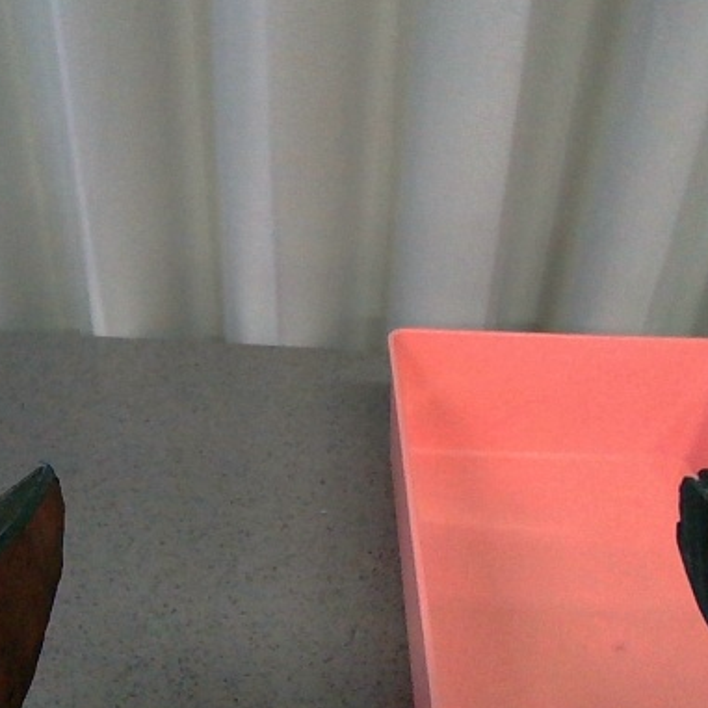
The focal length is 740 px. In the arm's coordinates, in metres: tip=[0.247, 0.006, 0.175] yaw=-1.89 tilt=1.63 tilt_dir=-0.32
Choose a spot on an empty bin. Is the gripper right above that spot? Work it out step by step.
Empty bin: at (576, 521)
Where the gripper would land: below the image
Offset right in the image ≈ 0.173 m
Offset up in the image ≈ 0.303 m
Image right, in the arm's axes = (cos(yaw), sin(yaw)) = (cos(-1.89), sin(-1.89)) = (-0.314, -0.949)
Image up, in the arm's axes = (-sin(yaw), cos(yaw)) = (0.949, -0.314)
Move = offset right · image right + offset up · image up = 0.173 · (-0.314, -0.949) + 0.303 · (0.949, -0.314) = (0.233, -0.259) m
Goal = tip + move = (0.247, 0.006) + (0.233, -0.259) = (0.480, -0.253) m
Distance to move = √(0.233² + (-0.259)²) = 0.348 m
Lined up (within 0.02 m)? 0.348 ≥ 0.02, so no
